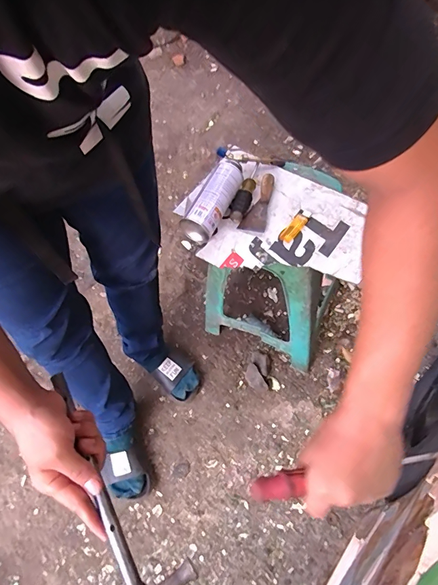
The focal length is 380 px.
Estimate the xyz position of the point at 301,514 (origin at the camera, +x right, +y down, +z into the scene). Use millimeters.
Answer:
(202, 542, 927)

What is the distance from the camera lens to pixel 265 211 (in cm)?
75.5

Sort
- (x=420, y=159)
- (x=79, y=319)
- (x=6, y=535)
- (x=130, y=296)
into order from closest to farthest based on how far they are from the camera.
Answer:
1. (x=420, y=159)
2. (x=79, y=319)
3. (x=130, y=296)
4. (x=6, y=535)

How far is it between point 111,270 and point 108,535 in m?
0.474

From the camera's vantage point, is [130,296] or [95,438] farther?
[130,296]

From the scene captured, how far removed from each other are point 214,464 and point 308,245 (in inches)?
24.88

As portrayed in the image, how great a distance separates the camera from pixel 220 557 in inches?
35.53

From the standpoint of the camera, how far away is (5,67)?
210 mm

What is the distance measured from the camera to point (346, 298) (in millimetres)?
1160

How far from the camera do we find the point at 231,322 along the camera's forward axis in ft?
3.472

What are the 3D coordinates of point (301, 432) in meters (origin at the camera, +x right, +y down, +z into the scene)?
(0.217, 0.369, 0.998)

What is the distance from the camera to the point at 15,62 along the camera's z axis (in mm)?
202

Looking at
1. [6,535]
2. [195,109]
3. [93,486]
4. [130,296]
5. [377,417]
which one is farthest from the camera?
[195,109]

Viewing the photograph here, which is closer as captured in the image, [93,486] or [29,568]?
[93,486]

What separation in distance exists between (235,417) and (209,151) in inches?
36.94

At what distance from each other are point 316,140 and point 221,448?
91.0 centimetres

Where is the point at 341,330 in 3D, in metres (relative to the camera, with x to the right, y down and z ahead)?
(0.360, 0.113, 1.114)

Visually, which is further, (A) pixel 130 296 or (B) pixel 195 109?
(B) pixel 195 109

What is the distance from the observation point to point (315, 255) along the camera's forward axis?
0.706 meters

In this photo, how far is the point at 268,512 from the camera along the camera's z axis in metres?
0.938

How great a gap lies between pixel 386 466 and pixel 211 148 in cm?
127.4

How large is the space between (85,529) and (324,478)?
0.863m

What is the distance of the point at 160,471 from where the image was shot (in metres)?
0.994
